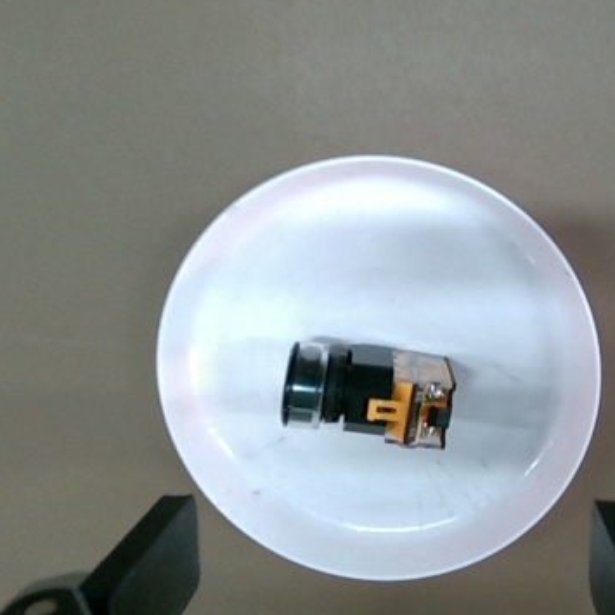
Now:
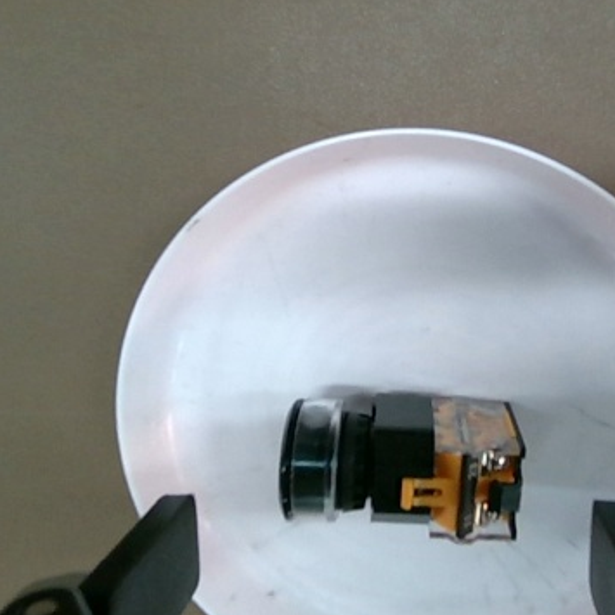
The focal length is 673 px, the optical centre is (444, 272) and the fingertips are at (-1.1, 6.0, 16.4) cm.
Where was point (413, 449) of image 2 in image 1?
[378, 380]
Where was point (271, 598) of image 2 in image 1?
[256, 495]
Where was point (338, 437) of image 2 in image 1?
[325, 369]
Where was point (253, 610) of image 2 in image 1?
[243, 502]
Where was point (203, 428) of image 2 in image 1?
[217, 362]
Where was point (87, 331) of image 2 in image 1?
[134, 283]
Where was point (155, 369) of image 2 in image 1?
[186, 316]
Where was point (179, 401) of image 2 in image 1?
[201, 340]
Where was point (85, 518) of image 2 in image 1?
[123, 426]
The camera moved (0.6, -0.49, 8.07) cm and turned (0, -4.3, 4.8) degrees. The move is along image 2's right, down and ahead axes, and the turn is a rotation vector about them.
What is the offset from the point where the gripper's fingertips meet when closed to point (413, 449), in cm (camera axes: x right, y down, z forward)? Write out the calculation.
Match in image 1: (378, 380)
Lens distortion: small
Corrected for the turn = (378, 380) rotated by (0, 4.3, -4.8) degrees = (438, 383)
Shift in y = 383 - 449 = -66 px
Pixels from centre = 383 - 272 = 111 px
Depth = (focal length × move down - pixels from centre × move ahead) / shift = (673 × (-0.49) - 111 × 8.07) / (-66) = (-329.77 - 895.77) / (-66) = -1225.54 / (-66) = 18.6 cm
Right of the camera = (x - centre x) × depth / focal length = (413 - 444) × 18.6 / 673 = -0.9 cm
Down from the camera = (y - centre y) × depth / focal length = (449 - 272) × 18.6 / 673 = 4.9 cm
From the fingertips = (right, down, depth) - fingertips = (-0.9, 4.9, 18.6) - (-1.1, 6.0, 16.4) = (0.2, -1.1, 2.2) cm
Between the fingers? no
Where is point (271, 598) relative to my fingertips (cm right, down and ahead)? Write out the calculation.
Match in image 1: (256, 495)
Lens distortion: small
Corrected for the turn = (256, 495) rotated by (0, 4.3, -4.8) degrees = (328, 504)
Shift in y = 504 - 598 = -94 px
Pixels from centre = 504 - 272 = 232 px
Depth = (focal length × move down - pixels from centre × move ahead) / shift = (673 × (-0.49) - 232 × 8.07) / (-94) = (-329.77 - 1872.24) / (-94) = -2202.01 / (-94) = 23.4 cm
Right of the camera = (x - centre x) × depth / focal length = (271 - 444) × 23.4 / 673 = -6.0 cm
Down from the camera = (y - centre y) × depth / focal length = (598 - 272) × 23.4 / 673 = 11.3 cm
From the fingertips = (right, down, depth) - fingertips = (-6.0, 11.3, 23.4) - (-1.1, 6.0, 16.4) = (-4.9, 5.3, 7.0) cm
Between the fingers? no
